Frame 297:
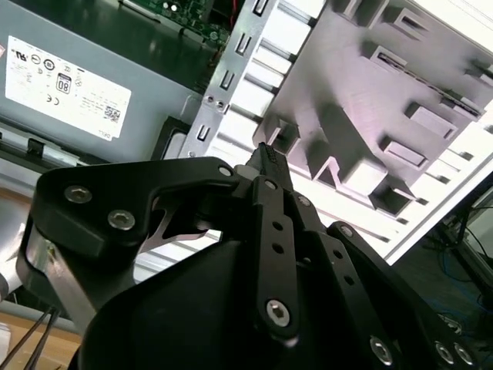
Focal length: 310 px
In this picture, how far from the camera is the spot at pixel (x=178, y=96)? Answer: about 199 millimetres
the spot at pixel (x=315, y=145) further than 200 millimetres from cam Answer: yes
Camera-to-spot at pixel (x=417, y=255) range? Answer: about 1526 millimetres
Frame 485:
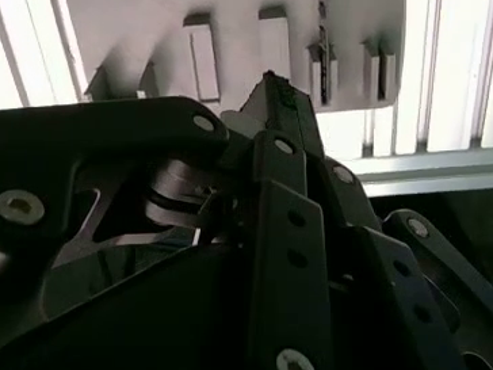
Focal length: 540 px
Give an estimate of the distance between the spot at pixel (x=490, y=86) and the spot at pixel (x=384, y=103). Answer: about 84 millimetres
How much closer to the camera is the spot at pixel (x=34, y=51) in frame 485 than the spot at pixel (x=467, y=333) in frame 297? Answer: 1557 millimetres
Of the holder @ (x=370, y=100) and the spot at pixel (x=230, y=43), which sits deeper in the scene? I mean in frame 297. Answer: the holder @ (x=370, y=100)
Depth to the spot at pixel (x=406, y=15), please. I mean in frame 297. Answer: about 280 millimetres
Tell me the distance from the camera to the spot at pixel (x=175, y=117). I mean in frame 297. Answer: about 207 millimetres
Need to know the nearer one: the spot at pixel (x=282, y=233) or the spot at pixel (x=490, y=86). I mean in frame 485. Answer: the spot at pixel (x=282, y=233)
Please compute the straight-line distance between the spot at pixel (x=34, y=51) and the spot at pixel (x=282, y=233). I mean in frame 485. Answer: about 312 millimetres
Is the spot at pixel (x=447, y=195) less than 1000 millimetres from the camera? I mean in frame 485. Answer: no
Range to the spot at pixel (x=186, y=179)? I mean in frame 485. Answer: about 112 millimetres
